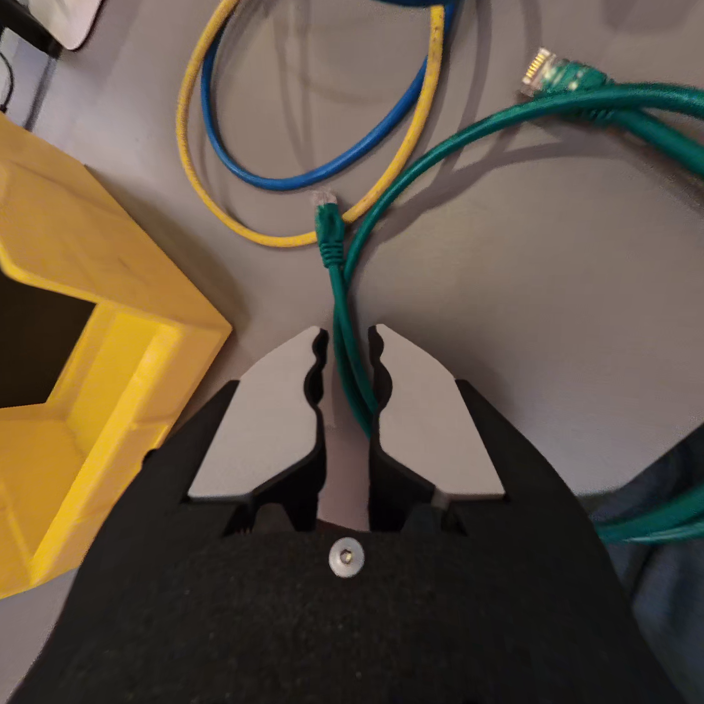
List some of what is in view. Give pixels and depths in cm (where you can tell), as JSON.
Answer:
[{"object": "bin", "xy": [95, 304]}, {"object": "table", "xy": [533, 304], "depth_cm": 12.2}]

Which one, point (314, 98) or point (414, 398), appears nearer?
point (414, 398)

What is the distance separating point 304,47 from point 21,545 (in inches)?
14.11

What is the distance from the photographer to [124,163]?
0.25 meters

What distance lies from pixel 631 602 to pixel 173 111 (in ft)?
1.48

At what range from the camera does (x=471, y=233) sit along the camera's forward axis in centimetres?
13.3

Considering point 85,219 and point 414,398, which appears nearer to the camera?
point 414,398

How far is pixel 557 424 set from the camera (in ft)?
0.38

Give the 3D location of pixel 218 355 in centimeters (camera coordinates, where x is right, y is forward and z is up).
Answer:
(-8.9, 19.7, -0.2)

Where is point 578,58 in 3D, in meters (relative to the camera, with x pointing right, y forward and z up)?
(0.091, 0.119, 0.118)

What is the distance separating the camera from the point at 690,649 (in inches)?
5.98

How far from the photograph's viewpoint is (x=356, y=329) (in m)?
0.16

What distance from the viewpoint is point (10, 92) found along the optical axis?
334 millimetres

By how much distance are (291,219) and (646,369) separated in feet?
0.59

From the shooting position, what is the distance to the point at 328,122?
16.8 cm

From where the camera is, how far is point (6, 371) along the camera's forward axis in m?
0.23

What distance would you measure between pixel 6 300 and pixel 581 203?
34.1 cm

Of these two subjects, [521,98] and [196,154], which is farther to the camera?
[196,154]
